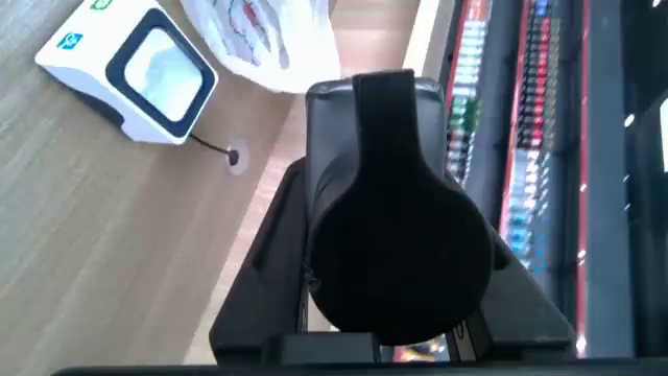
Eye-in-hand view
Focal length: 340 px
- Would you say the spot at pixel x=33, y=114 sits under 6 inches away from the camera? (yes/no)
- no
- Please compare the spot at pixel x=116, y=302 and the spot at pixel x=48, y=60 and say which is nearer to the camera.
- the spot at pixel x=48, y=60
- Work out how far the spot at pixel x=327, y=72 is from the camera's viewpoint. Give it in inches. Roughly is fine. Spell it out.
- nineteen inches
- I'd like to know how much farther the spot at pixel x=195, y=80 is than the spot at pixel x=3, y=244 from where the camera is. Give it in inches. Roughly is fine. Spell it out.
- three inches
